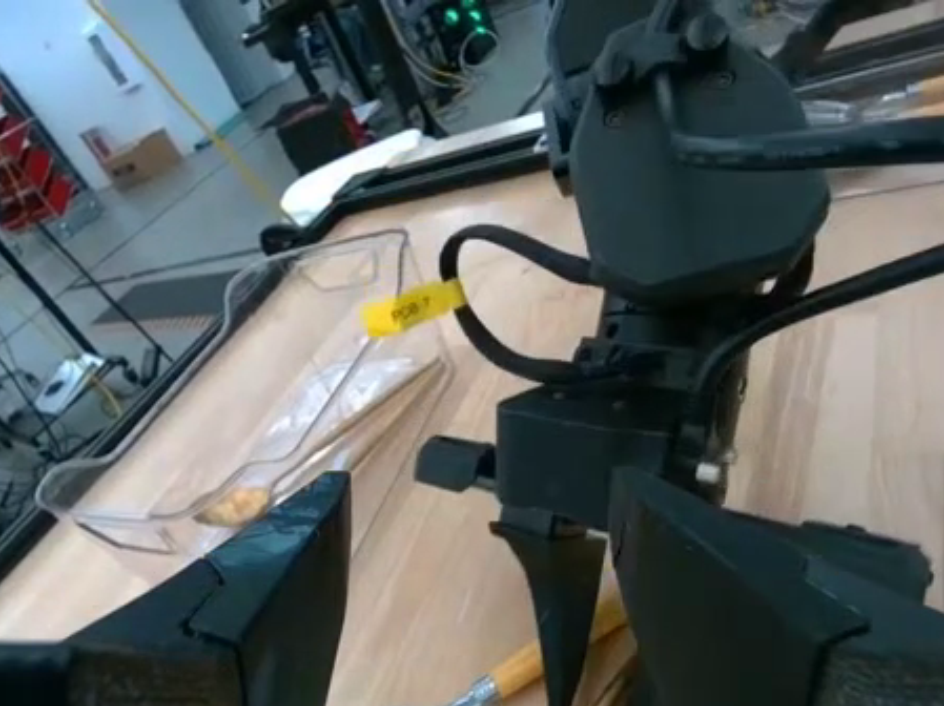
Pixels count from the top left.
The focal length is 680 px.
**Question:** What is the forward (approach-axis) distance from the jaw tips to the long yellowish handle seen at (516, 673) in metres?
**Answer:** 0.134

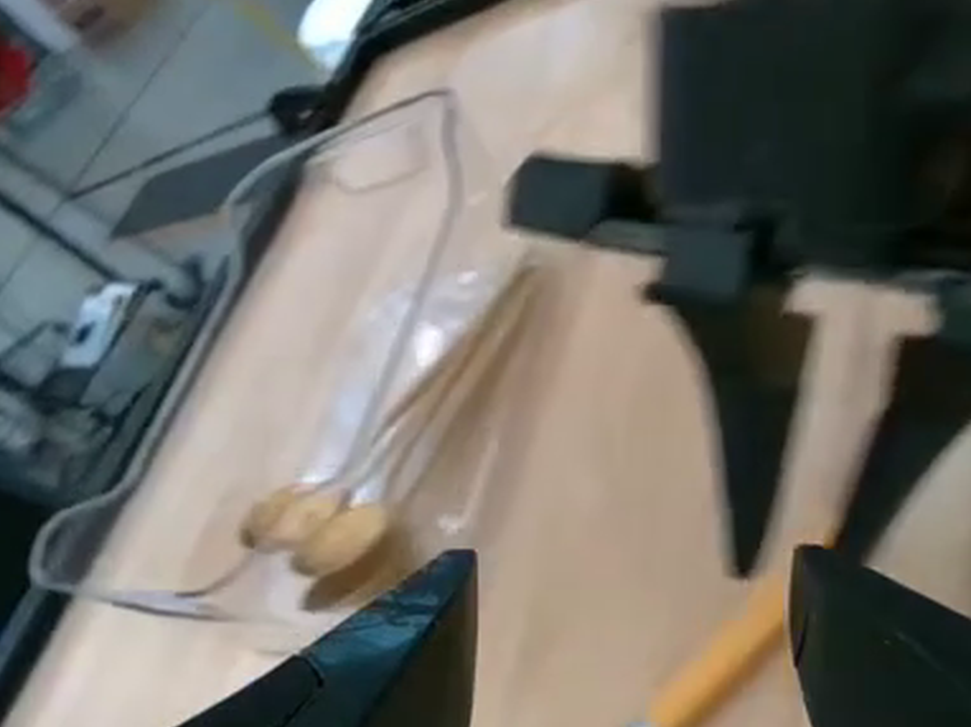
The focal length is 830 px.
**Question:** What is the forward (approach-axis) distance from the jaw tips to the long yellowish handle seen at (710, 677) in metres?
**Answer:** 0.133

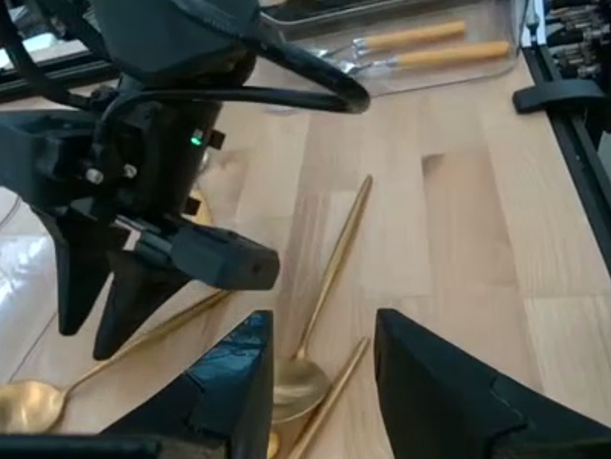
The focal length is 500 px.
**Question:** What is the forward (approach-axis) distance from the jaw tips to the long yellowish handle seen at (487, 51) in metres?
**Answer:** 0.376

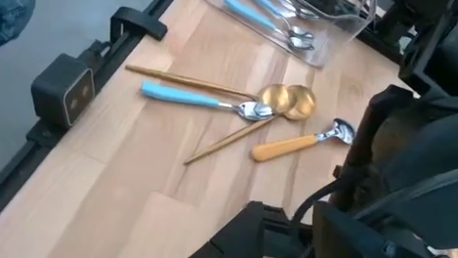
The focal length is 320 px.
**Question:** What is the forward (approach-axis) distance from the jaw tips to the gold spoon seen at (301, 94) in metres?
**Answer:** 0.317

